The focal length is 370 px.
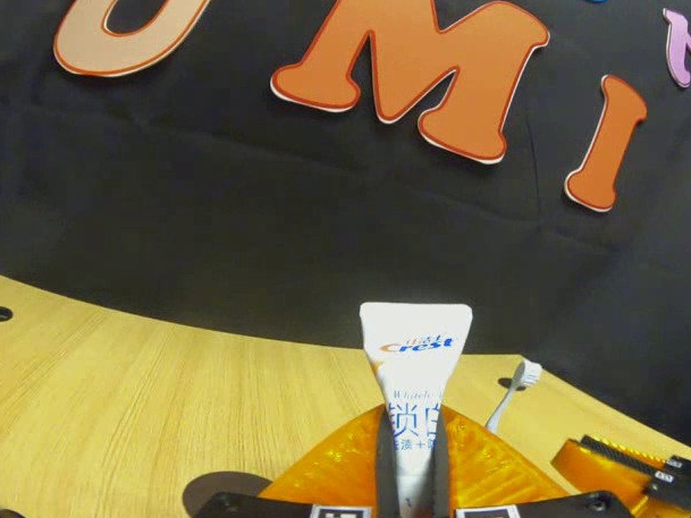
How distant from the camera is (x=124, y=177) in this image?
1.428 feet

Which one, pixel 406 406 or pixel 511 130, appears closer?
pixel 406 406

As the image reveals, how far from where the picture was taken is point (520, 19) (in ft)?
1.37

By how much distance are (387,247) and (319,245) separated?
10.5cm

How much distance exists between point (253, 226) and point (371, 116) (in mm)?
240

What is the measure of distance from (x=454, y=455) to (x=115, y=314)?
59.8 centimetres

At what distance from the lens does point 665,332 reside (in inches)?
24.19

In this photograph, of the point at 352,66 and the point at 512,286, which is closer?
the point at 352,66

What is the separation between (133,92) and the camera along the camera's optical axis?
15.39 inches

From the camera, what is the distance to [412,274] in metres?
0.57

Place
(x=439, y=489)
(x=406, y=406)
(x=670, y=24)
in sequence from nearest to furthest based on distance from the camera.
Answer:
1. (x=439, y=489)
2. (x=406, y=406)
3. (x=670, y=24)

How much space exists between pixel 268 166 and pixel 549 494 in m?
0.48

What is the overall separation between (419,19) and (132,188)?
1.629ft

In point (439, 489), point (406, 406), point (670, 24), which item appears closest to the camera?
point (439, 489)

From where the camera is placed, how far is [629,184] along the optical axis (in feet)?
1.89

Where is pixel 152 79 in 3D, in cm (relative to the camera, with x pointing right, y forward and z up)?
(-28.5, 39.0, 27.1)

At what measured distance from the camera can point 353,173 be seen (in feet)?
1.61

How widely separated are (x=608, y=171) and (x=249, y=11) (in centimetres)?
72.0

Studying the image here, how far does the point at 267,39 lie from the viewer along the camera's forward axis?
39.6 cm

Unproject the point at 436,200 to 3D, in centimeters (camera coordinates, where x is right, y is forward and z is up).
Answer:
(13.7, 52.9, 10.3)

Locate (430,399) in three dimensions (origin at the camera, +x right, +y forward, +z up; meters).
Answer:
(0.029, 0.119, -0.058)

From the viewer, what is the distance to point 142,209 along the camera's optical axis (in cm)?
45.7

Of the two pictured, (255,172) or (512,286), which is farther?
(512,286)
